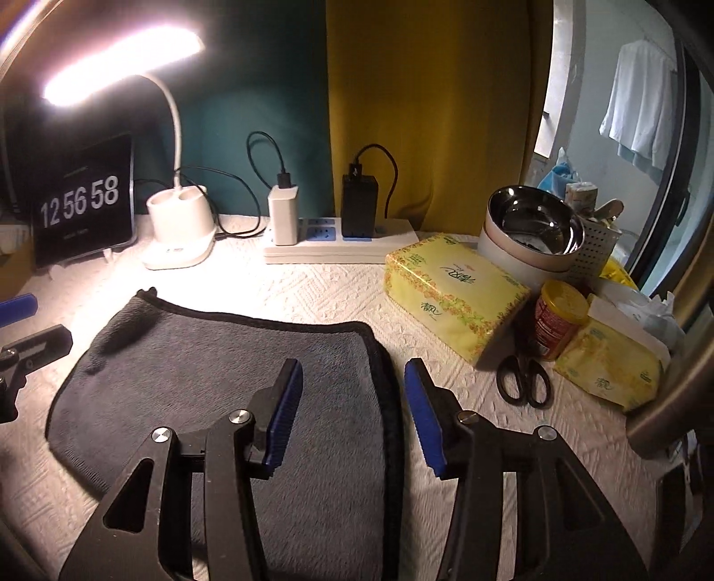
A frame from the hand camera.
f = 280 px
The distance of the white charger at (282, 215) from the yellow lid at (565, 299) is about 0.294 m.
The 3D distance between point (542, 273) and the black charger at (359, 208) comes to 0.204 m.
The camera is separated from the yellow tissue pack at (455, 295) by 0.212 m.
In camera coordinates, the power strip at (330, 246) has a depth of 0.305 m.
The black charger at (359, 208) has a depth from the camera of 0.292 m.
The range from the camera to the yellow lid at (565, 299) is 0.201 m.
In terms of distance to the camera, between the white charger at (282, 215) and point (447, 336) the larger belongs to the white charger at (282, 215).
